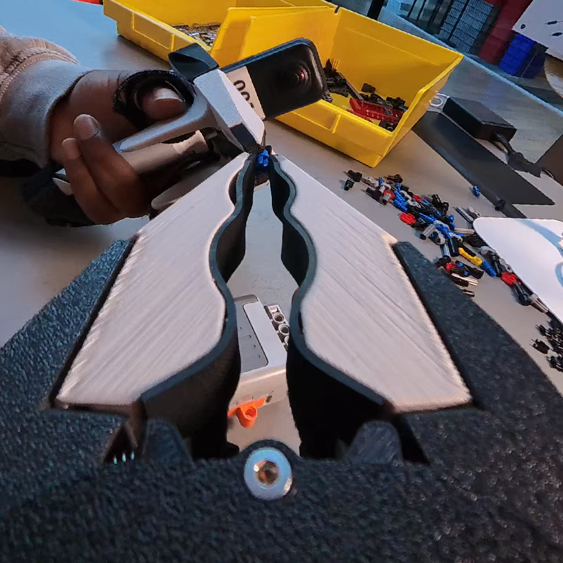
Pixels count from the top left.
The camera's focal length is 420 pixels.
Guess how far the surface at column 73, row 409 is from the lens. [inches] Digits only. 2.6
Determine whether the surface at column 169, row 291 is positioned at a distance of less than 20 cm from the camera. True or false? true
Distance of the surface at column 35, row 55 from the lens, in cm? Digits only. 25.5
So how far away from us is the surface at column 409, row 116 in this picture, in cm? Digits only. 41.6
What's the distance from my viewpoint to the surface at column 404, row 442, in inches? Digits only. 2.6
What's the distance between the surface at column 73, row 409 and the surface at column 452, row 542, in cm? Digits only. 5.3
